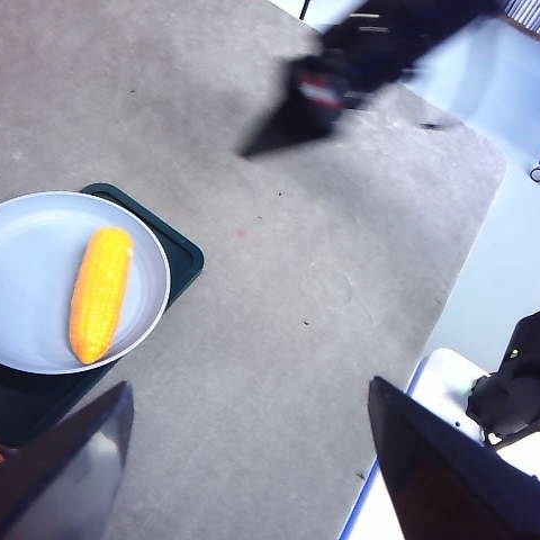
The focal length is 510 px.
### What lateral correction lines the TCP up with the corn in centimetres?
14.4 centimetres to the left.

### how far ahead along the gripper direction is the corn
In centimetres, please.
33.8 centimetres.

